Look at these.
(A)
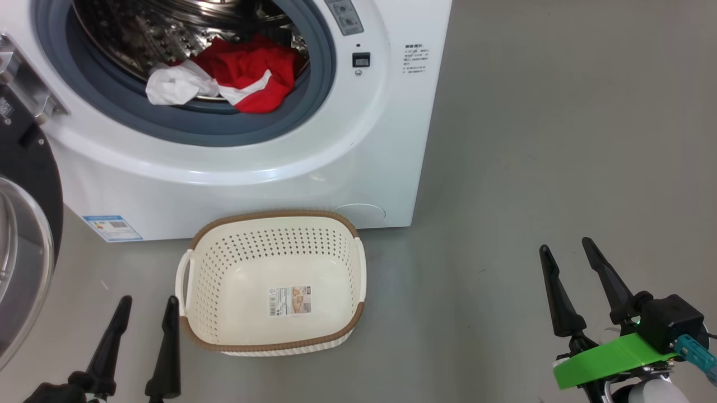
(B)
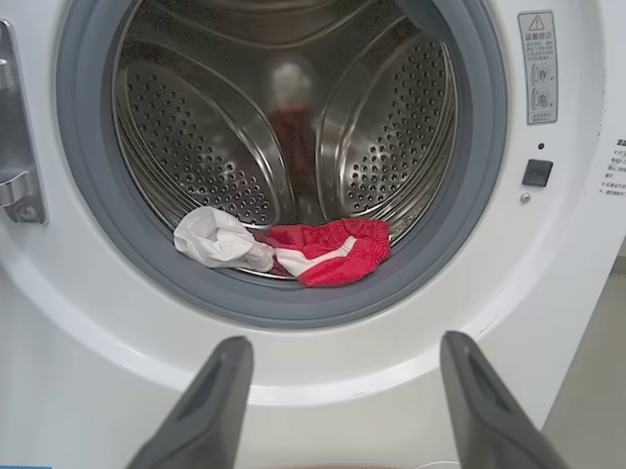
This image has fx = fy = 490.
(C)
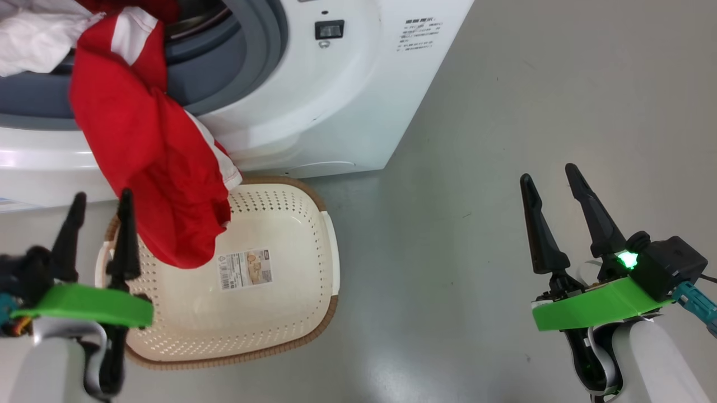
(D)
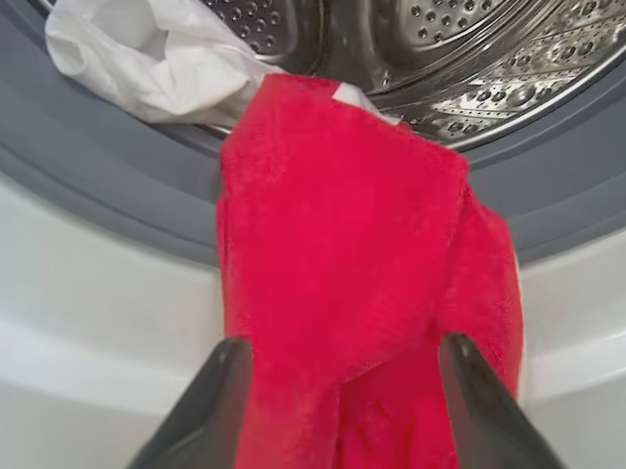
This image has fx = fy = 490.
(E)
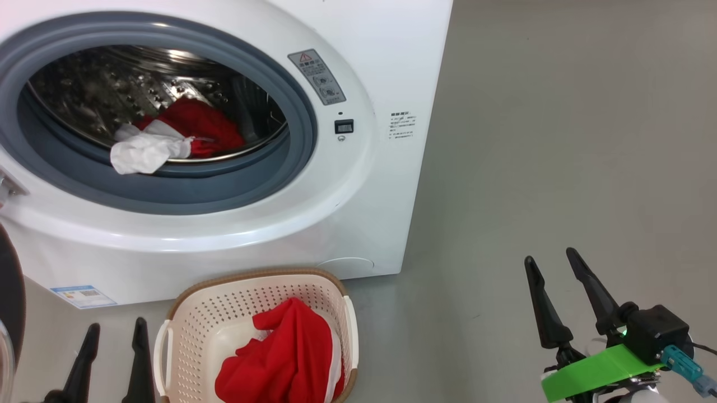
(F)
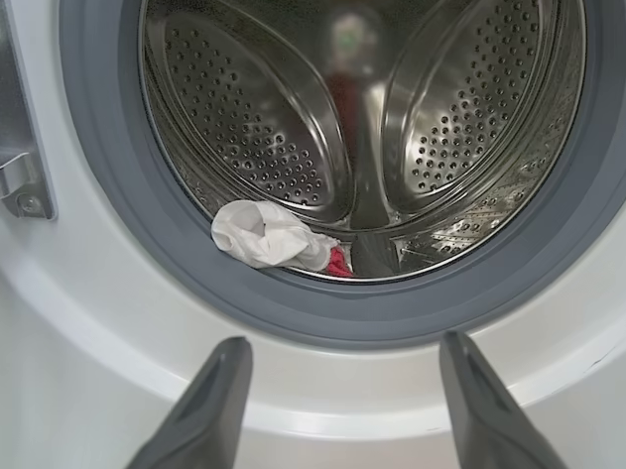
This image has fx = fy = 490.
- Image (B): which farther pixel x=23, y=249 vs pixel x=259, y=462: Pixel x=259, y=462
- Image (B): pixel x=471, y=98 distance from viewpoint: 39 centimetres
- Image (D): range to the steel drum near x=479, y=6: 47 centimetres
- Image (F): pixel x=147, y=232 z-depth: 33 centimetres
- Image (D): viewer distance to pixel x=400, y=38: 49 centimetres
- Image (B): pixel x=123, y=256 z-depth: 43 centimetres
